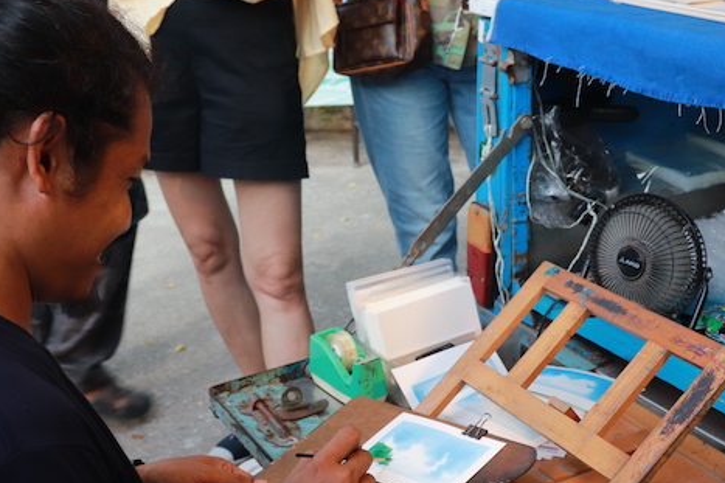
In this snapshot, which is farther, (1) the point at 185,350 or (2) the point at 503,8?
(1) the point at 185,350

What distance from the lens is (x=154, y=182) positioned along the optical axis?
6106mm

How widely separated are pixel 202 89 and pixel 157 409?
1.38m

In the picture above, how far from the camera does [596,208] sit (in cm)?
214

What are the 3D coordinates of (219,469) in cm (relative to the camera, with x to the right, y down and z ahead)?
(-20, 32, 144)

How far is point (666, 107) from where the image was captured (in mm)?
2339

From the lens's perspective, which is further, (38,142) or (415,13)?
(415,13)

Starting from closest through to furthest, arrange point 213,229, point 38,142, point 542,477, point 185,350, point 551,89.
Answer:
point 38,142 < point 542,477 < point 551,89 < point 213,229 < point 185,350

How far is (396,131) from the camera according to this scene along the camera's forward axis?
107 inches

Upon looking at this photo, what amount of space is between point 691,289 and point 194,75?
1282mm

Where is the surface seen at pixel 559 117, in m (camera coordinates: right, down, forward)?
(0.41, -0.26, 2.16)

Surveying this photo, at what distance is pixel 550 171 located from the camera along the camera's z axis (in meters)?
2.10

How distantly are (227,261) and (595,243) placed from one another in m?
1.18

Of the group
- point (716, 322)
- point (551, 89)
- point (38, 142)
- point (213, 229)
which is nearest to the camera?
point (38, 142)

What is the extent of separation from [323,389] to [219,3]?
101cm

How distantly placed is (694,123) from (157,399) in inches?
79.8

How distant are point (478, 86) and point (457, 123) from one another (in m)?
0.72

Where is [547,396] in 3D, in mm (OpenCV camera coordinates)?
(298, 250, 1662)

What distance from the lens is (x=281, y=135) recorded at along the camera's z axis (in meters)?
2.49

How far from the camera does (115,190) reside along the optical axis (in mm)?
1134

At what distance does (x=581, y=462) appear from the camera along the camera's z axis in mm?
1421

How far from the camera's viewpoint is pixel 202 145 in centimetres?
253

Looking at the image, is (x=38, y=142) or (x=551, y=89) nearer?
(x=38, y=142)
